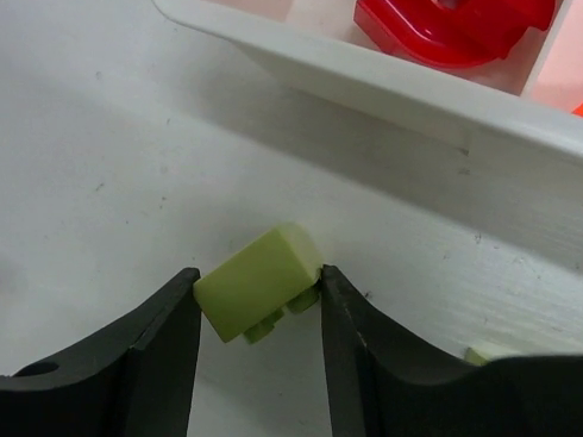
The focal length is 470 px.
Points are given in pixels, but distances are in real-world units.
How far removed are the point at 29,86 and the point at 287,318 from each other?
0.484 feet

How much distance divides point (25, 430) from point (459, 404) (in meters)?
0.043

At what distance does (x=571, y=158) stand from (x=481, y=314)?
0.070m

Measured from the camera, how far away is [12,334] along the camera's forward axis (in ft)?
0.619

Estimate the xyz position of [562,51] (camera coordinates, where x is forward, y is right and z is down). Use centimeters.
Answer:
(13.6, 7.8, -4.8)

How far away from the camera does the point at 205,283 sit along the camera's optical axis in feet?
0.426

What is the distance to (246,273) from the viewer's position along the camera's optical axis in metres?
0.129

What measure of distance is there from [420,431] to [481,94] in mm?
63

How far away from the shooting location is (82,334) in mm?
179

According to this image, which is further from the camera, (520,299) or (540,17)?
(520,299)

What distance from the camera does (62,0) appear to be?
19.4 centimetres

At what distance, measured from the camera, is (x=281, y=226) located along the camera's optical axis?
13.0 cm

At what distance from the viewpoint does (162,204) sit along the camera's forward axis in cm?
17.4

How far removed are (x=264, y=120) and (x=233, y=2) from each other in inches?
1.67

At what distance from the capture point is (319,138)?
159 millimetres

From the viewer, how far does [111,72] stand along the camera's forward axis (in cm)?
18.5

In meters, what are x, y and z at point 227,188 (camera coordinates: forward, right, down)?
(0.167, -0.023, -0.011)

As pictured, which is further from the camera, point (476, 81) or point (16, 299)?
point (16, 299)

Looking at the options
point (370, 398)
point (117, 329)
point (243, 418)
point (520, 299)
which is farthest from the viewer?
point (243, 418)

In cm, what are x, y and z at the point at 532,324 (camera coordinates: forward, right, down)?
(13.8, 7.0, 3.1)

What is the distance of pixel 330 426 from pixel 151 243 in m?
0.089

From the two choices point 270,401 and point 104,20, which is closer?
point 270,401

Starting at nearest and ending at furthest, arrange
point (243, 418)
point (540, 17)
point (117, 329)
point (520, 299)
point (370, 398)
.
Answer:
point (370, 398) → point (117, 329) → point (540, 17) → point (520, 299) → point (243, 418)
